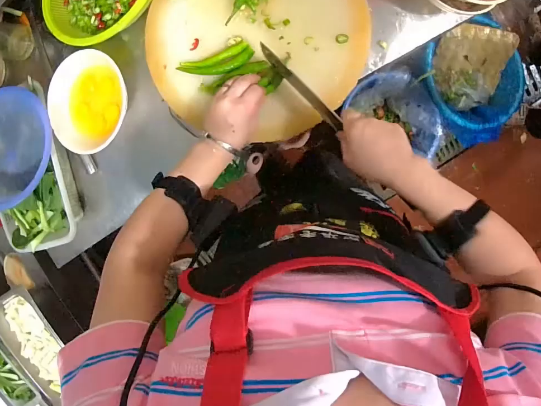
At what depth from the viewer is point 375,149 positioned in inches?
15.04

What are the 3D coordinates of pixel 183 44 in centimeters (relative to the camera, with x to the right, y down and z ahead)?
(-14.3, -24.8, 49.3)

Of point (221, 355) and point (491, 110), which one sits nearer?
point (221, 355)

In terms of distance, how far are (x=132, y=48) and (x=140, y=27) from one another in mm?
41

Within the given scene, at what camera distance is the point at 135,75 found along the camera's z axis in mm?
545

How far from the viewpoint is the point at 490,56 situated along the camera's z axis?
85.6cm

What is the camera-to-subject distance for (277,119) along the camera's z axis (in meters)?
0.518

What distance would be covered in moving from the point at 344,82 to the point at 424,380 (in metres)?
0.428

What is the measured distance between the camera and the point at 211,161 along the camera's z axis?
0.445 meters

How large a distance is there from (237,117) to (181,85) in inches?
5.52

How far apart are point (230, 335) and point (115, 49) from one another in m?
0.540

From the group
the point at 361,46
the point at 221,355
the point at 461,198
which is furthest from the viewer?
the point at 361,46

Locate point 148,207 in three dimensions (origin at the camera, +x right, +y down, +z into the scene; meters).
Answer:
(-0.145, 0.008, 0.391)

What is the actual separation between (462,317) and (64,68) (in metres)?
0.651

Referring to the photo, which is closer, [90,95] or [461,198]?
[461,198]

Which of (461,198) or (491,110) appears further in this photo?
(491,110)

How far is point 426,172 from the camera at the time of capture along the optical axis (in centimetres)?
36.2

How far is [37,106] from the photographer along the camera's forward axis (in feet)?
1.559

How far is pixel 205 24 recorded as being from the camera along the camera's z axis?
0.479 m

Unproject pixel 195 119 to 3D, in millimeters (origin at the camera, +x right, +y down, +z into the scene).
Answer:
(-118, -129, 519)

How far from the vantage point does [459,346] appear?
19.4 cm

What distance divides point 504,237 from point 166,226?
0.383 meters

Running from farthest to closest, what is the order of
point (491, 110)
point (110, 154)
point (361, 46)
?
point (491, 110) → point (110, 154) → point (361, 46)
